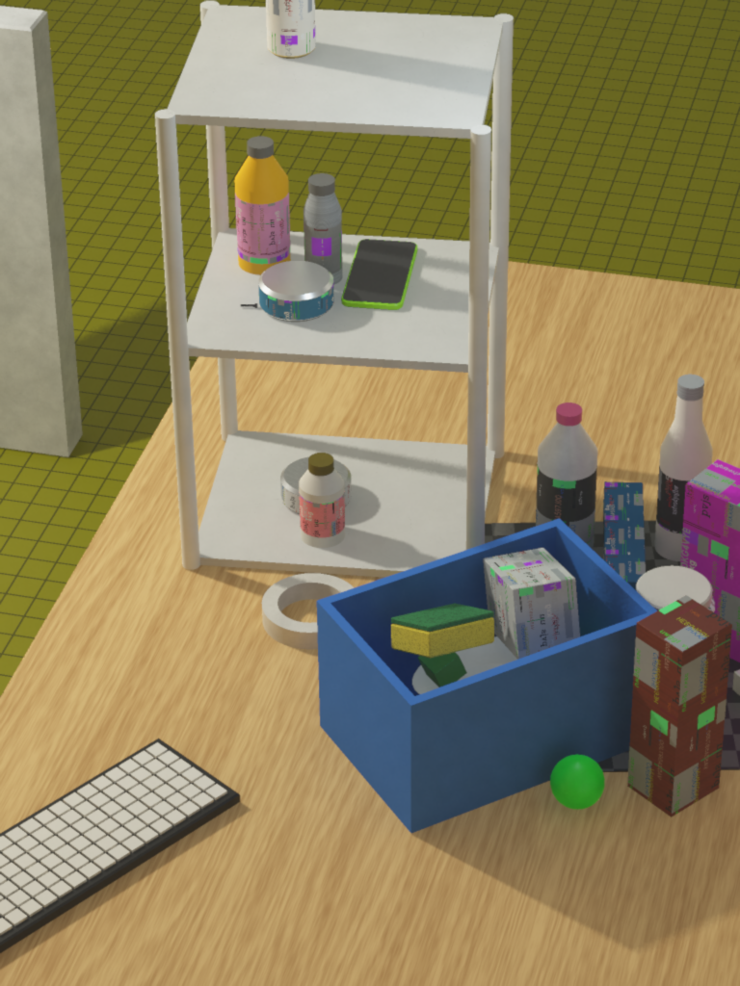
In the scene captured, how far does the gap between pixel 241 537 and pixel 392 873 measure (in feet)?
1.954

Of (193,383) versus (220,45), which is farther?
(193,383)

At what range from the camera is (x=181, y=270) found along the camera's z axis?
119.40 inches

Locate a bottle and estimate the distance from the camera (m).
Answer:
[262, 209], 3.174 m

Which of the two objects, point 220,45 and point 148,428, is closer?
point 220,45

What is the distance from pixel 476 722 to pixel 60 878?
44.9 cm

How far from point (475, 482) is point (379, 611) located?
24.7cm

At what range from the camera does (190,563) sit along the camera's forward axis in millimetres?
3254

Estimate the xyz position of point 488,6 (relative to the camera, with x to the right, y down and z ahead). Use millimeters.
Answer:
(251, -1036, 5934)

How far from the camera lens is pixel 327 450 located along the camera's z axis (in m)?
3.442

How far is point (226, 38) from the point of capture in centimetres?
308.0

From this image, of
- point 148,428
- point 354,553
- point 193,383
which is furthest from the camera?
point 148,428

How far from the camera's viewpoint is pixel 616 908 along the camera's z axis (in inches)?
109.66

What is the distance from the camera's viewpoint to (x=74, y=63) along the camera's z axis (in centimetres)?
573.1

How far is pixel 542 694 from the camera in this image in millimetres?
2870

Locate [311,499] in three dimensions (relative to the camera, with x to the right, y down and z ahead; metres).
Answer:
(-0.068, 0.007, 3.236)

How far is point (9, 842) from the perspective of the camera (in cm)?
285.0

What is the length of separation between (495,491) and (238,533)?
325 mm
